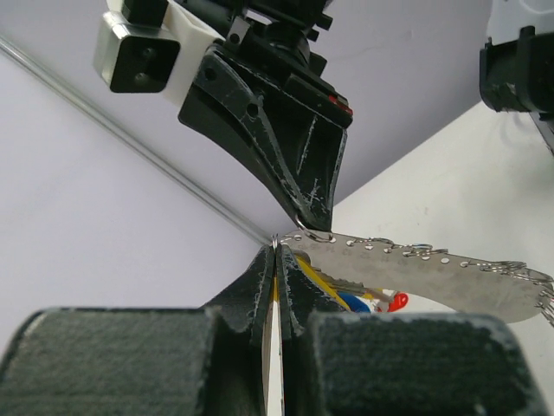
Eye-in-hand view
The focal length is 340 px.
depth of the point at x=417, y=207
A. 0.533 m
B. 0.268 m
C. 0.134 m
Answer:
A.
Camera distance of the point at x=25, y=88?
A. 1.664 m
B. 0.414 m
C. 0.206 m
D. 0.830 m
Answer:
D.
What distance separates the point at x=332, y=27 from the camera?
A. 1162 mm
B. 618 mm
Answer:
B.
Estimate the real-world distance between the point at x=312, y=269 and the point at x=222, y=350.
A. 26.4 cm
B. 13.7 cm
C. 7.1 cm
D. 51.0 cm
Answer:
B.
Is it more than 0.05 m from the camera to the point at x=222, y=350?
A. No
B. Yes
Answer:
A.
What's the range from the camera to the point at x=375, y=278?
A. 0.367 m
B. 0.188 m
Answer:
B.
